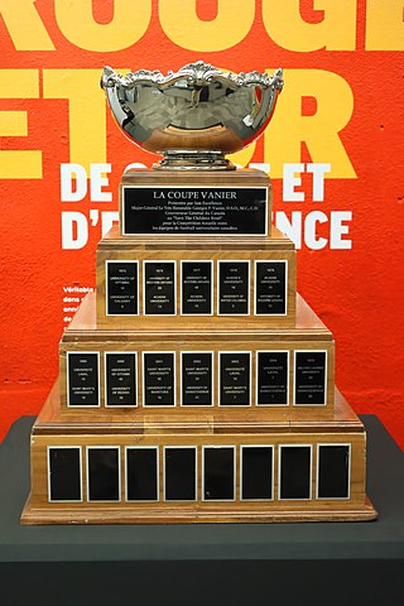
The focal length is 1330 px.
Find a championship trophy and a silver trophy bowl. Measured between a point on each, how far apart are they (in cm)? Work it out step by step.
Championship trophy: pixel (196, 337), depth ≈ 222.5 cm
Silver trophy bowl: pixel (192, 111), depth ≈ 225.4 cm
Difference across the image ≈ 38.2 cm
Depth difference = 225.4 - 222.5 = 2.9 cm
Total distance = sqrt(difference across the image^2 + depth difference^2) = sqrt(38.2^2 + 2.9^2) = 38.3 cm
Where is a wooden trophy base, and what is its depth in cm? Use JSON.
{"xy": [201, 485], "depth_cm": 221.9}
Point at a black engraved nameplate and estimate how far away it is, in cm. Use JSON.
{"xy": [195, 210], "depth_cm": 226.8}
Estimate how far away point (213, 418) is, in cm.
223.1
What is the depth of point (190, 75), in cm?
221.5
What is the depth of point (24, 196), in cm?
311.6
